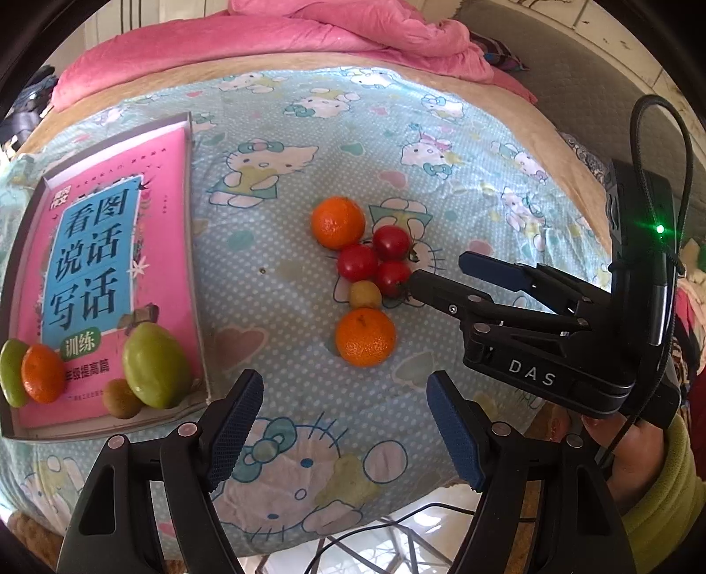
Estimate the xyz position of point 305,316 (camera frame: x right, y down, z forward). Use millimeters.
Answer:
(-29, 10, 186)

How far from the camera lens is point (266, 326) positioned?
6.95 inches

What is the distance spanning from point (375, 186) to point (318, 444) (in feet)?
0.77

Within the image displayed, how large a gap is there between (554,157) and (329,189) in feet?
2.14

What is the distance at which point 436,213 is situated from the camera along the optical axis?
258mm

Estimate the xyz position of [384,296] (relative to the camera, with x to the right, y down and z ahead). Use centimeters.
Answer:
(2.8, -0.5, 20.7)

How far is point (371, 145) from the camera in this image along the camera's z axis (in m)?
0.29

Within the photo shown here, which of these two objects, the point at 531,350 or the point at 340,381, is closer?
the point at 531,350

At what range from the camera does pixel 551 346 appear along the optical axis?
0.09 metres

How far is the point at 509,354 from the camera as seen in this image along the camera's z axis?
9.5 centimetres

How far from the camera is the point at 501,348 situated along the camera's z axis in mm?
98

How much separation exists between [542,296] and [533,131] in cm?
75.1

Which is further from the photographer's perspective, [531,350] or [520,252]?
[520,252]

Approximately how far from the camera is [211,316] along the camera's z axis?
0.17 metres

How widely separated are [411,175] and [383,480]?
0.29 metres

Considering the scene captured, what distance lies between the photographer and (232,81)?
317mm

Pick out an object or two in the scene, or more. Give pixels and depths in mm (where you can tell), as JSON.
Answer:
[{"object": "cartoon-print bedsheet", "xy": [282, 145], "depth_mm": 258}, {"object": "dark rectangular tray", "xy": [193, 247]}]

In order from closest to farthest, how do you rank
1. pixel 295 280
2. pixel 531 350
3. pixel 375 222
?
pixel 531 350, pixel 295 280, pixel 375 222
